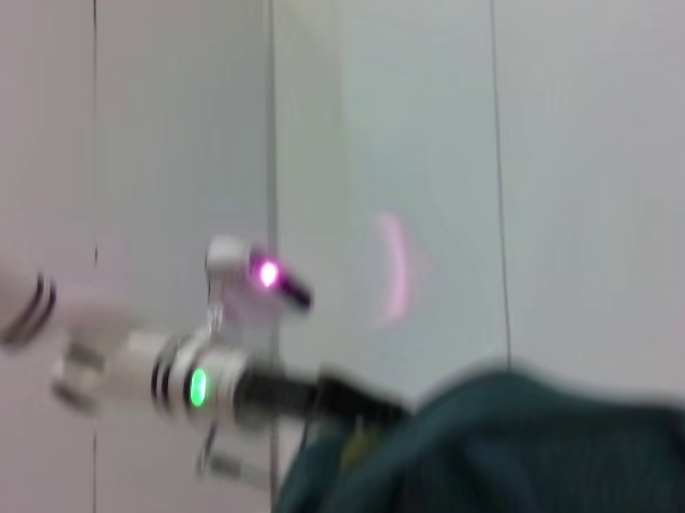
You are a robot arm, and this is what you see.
is the point at (276, 216) behind the point at (460, 131) depth-wise
(Y/N) -> Y.
How long would a straight line from the point at (403, 108) to the point at (583, 62) be in m? -> I'd say 0.348 m.
Distance of the point at (403, 108) from camera < 0.62 m? (Y/N) -> N.
Give the depth of the point at (128, 263) relative to the camera. (Unit: m) -> Its depth is about 1.527 m.
Can you tell how far the point at (353, 73) is from the camera in m? -> The point at (353, 73) sits about 1.140 m away.
what depth is the point at (583, 62) at
(Unit: m) -> I'd say 0.703 m.
How far does the camera sit from the point at (18, 418) in m? -> It's roughly 1.439 m from the lens.
